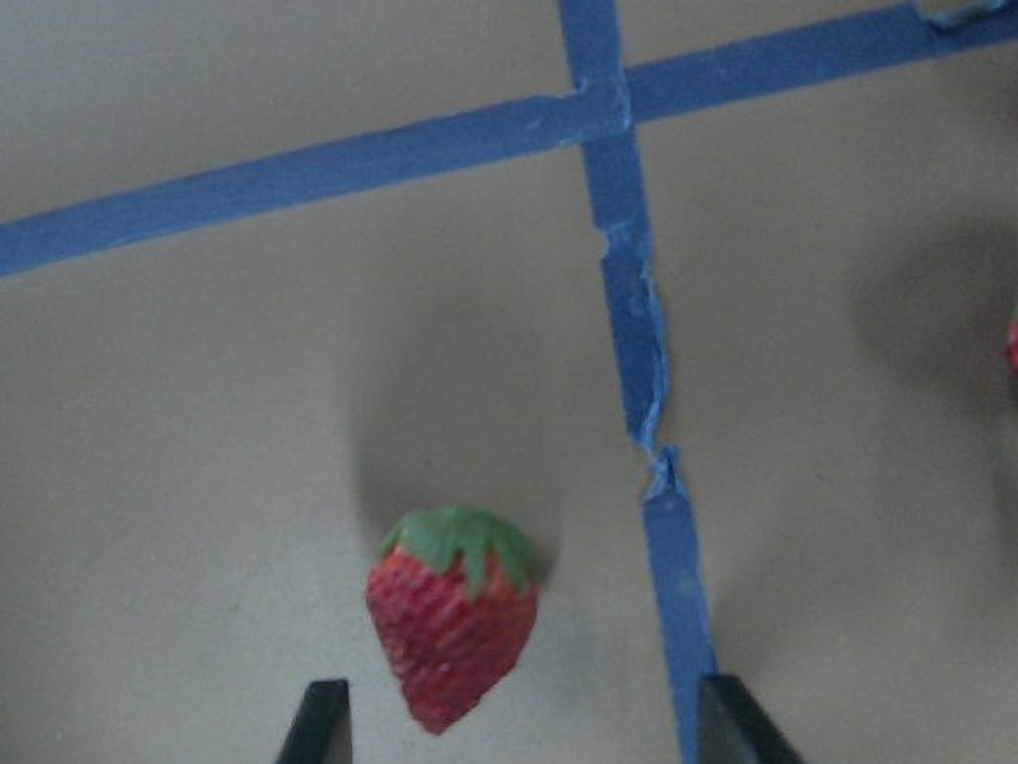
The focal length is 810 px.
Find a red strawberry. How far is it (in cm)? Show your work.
Position in the image: (451, 587)
Edges: (421, 512), (493, 683)
Size in the image = √((493 - 421)² + (683 - 512)²) = 186 px
Actual size ≈ 3.5 cm
Depth = focal length · actual size / size in the image = 810 · 3.5 / 186 = 15.2 cm
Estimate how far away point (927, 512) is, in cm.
15.1
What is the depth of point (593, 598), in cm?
16.2
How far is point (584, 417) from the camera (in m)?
0.156
